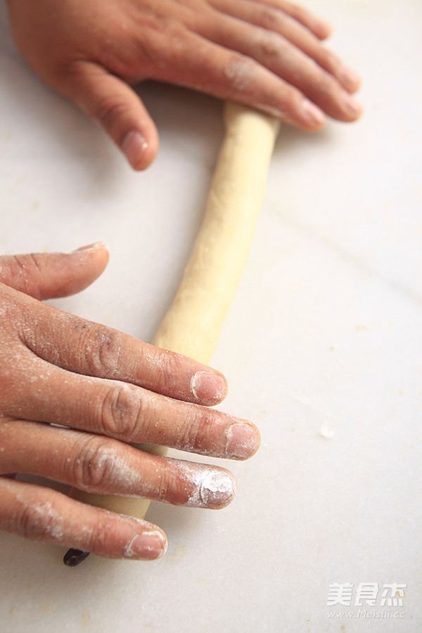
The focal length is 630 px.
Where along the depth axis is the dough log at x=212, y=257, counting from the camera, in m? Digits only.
0.271

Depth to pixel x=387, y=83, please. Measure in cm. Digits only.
37.8

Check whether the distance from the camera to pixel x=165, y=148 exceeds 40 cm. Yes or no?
No.

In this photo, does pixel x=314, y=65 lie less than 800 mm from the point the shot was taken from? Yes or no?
Yes.

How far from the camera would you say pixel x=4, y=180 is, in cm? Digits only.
30.9

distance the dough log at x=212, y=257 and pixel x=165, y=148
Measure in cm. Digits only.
8.9

